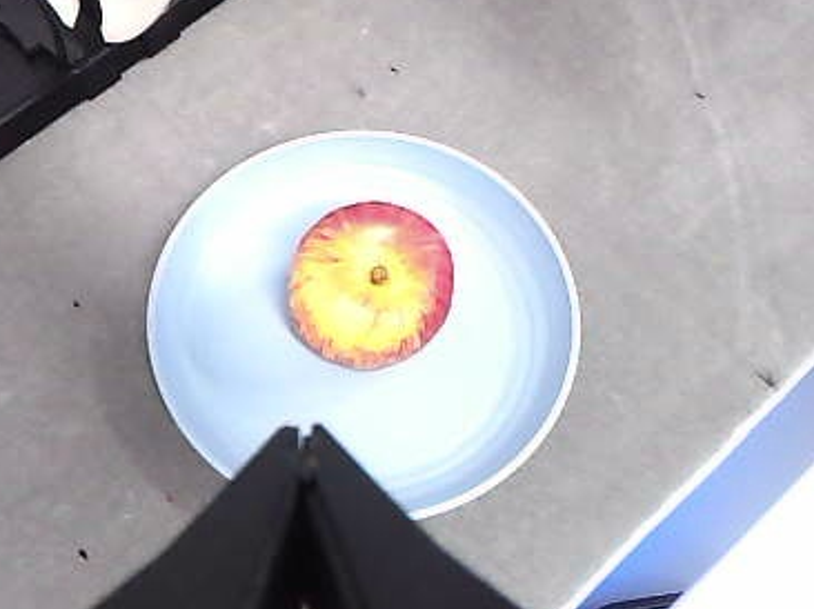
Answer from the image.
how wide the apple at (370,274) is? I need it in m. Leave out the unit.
0.076
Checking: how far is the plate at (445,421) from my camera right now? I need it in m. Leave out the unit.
0.464
